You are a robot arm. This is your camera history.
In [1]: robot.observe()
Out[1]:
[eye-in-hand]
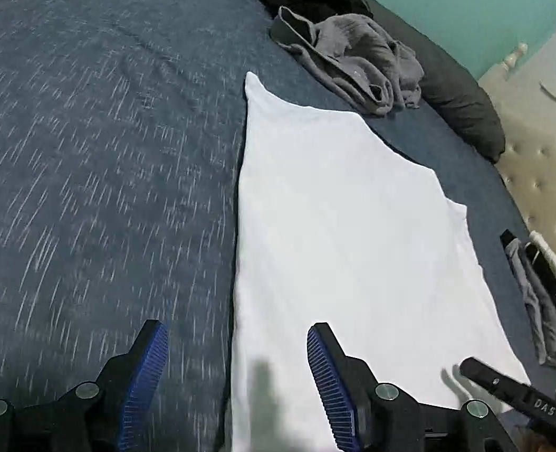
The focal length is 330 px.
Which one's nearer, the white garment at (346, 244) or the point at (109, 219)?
The point at (109, 219)
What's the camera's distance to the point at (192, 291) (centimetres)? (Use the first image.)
Approximately 17.2cm
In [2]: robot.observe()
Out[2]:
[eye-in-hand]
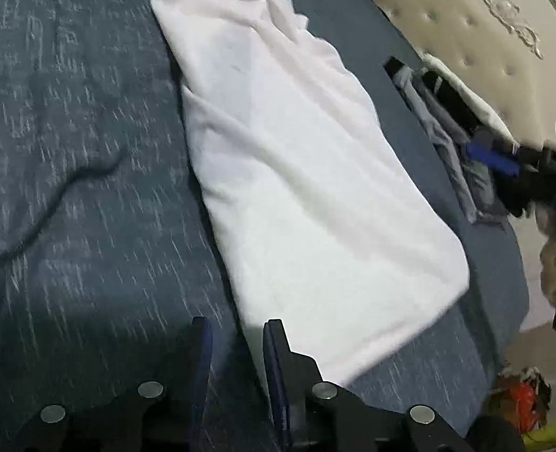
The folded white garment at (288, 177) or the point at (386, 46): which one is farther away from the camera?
The point at (386, 46)
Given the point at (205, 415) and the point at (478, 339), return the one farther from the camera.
The point at (478, 339)
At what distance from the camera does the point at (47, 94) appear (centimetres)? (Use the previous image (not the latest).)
Approximately 16.7cm
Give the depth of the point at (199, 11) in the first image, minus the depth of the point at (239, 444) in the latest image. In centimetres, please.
27.4cm
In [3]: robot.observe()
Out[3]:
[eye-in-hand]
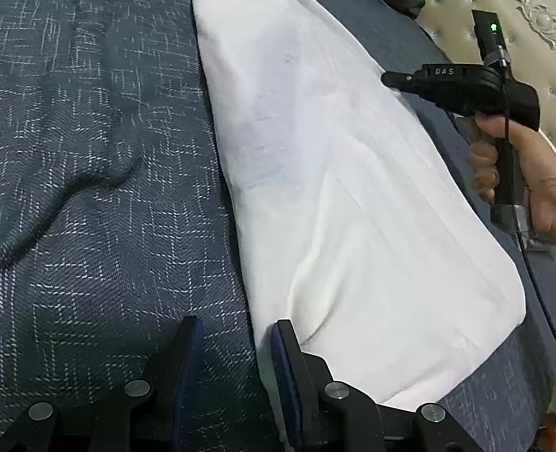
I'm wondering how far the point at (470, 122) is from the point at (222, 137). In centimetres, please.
Approximately 24.9cm
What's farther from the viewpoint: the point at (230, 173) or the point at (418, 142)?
The point at (418, 142)
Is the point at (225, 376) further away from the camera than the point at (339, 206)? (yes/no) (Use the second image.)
No
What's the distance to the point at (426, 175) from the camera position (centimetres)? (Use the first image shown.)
Approximately 45.4cm
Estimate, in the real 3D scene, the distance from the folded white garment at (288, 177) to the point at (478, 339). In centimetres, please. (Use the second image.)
Approximately 33.5cm
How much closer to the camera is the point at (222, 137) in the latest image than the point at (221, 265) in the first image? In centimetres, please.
4.8cm
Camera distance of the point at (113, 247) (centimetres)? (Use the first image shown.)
Approximately 15.5cm
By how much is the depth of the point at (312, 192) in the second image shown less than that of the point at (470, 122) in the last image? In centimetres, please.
8.9cm
